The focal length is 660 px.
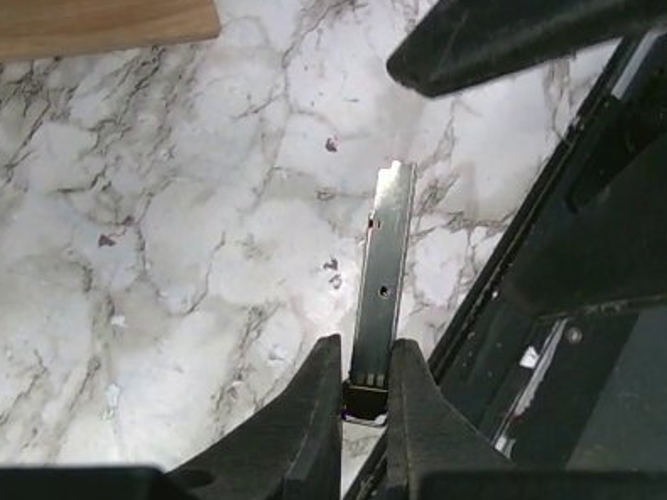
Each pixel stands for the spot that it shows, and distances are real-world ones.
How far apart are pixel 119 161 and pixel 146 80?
5.3 cm

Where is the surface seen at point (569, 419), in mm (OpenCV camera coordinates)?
(178, 128, 479)

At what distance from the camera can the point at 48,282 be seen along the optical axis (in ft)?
1.246

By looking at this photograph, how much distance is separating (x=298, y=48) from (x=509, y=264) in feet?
0.698

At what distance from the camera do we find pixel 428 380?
4.47 inches

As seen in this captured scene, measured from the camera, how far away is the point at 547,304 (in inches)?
5.95

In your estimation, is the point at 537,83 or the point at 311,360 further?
the point at 537,83

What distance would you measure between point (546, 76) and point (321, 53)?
0.186m

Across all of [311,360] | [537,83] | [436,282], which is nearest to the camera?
[311,360]

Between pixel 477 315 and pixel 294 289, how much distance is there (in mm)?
135

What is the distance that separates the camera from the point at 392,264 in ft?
0.464

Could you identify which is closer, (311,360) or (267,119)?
(311,360)

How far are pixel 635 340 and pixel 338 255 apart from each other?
0.259 metres

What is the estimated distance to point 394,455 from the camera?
8.4 centimetres

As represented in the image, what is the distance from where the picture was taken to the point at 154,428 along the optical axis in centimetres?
38.8

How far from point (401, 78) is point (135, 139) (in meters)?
0.321

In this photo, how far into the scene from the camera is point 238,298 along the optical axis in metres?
0.413

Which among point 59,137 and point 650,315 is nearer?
point 59,137

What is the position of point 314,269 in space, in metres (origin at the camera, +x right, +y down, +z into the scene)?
(-0.011, 0.013, 0.431)

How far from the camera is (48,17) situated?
385 mm

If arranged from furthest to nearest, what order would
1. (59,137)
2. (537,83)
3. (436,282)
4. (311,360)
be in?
(537,83)
(436,282)
(59,137)
(311,360)

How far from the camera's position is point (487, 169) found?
48.4 centimetres

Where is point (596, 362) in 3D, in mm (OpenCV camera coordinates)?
(204, 87, 494)
